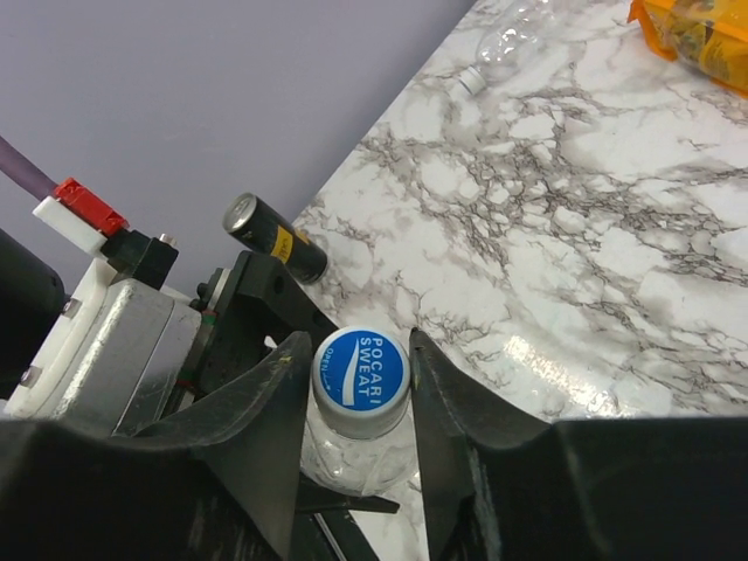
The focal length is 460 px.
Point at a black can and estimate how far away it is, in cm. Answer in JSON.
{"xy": [253, 222], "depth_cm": 52.9}
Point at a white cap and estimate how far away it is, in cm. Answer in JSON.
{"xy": [359, 367], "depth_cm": 13.4}
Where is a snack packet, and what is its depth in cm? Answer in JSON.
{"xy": [699, 32], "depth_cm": 41.7}
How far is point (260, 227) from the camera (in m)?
0.537
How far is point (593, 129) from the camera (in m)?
0.495
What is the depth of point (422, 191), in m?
0.598
